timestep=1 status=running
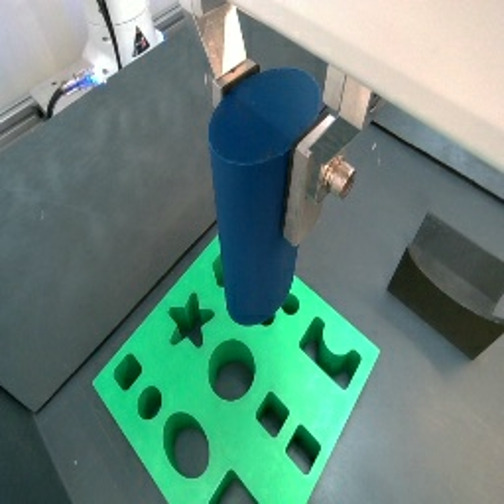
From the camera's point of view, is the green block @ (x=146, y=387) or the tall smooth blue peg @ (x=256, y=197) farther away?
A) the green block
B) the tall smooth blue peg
A) the green block
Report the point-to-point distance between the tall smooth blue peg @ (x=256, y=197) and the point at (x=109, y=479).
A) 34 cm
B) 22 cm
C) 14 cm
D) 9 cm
A) 34 cm
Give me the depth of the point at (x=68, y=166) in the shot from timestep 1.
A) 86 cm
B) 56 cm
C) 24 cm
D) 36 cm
D) 36 cm
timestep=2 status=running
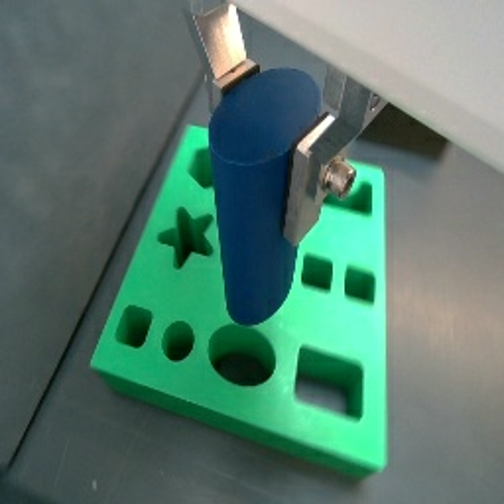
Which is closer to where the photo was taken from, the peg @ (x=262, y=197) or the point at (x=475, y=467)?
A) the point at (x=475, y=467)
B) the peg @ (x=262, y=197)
B) the peg @ (x=262, y=197)
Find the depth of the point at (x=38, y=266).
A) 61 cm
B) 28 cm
B) 28 cm
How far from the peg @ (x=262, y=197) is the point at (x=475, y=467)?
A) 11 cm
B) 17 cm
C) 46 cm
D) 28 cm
D) 28 cm
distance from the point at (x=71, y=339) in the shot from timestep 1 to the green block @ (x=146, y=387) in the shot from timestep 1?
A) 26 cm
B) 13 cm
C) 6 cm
B) 13 cm
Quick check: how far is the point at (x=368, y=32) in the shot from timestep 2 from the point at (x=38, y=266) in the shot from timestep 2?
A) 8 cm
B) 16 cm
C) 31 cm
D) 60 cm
C) 31 cm
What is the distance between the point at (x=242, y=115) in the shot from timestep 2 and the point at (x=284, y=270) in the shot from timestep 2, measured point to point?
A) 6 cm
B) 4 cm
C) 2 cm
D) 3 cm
A) 6 cm
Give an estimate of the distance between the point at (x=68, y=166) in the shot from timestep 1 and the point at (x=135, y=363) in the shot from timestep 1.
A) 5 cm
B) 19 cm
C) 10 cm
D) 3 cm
B) 19 cm
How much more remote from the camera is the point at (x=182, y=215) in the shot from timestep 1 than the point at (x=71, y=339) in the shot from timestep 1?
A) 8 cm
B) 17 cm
A) 8 cm
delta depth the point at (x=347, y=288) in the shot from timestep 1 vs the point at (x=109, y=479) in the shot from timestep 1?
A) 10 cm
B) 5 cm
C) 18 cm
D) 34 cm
A) 10 cm
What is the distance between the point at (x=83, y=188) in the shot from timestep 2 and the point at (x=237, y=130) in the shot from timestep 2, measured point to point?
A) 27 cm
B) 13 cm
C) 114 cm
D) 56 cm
A) 27 cm
